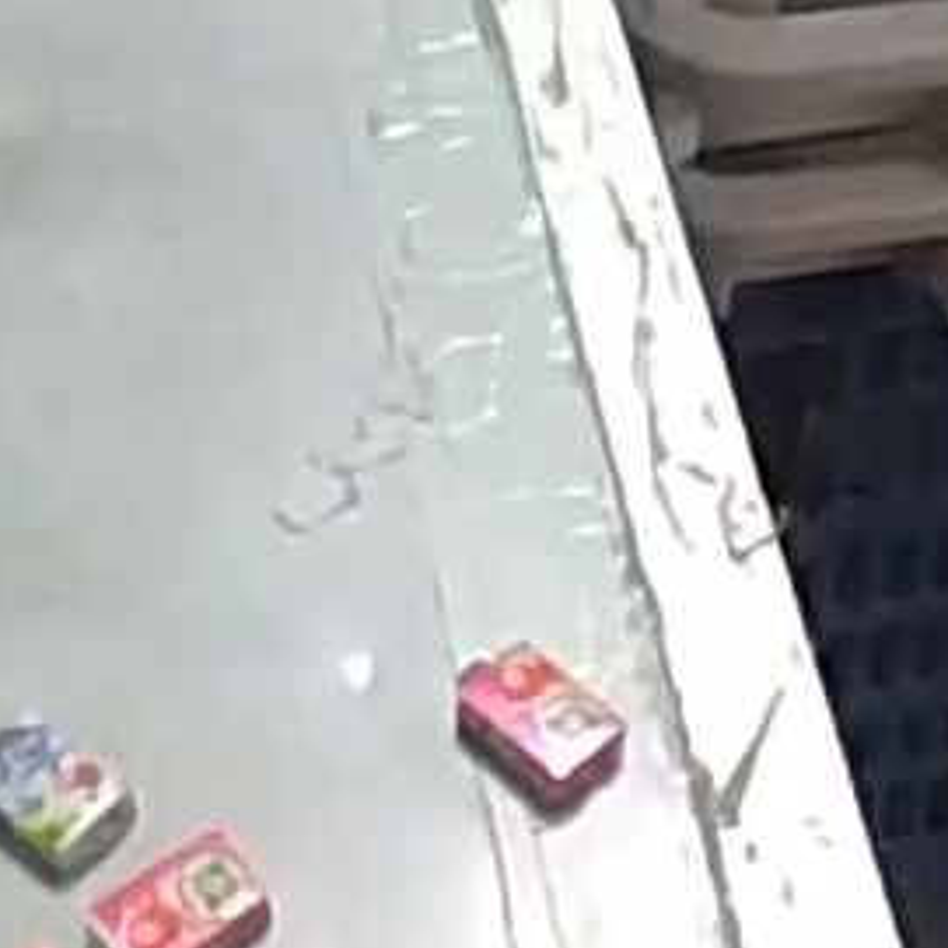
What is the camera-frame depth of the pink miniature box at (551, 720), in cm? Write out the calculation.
Opposite edges: (471, 662), (600, 789)
Actual size across the line of sight ≈ 3.0 cm
Size in pixels = √((600 - 471)² + (789 - 662)²) = 181 px
Focal length ≈ 2560 px
Depth = focal length × actual size / size in pixels = 2560 × 3.0 / 181 = 42.4 cm
